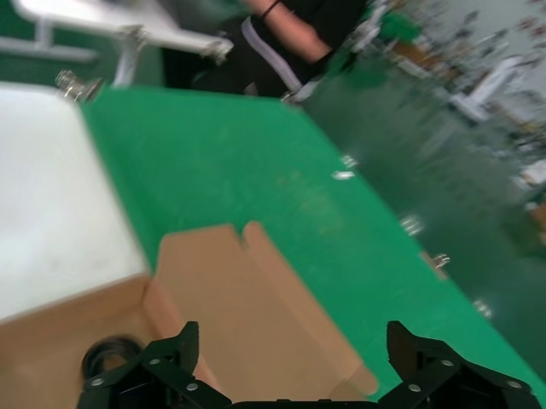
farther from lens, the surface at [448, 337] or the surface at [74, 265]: the surface at [448, 337]
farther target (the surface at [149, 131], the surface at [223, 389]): the surface at [149, 131]
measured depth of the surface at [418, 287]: 66.1 centimeters
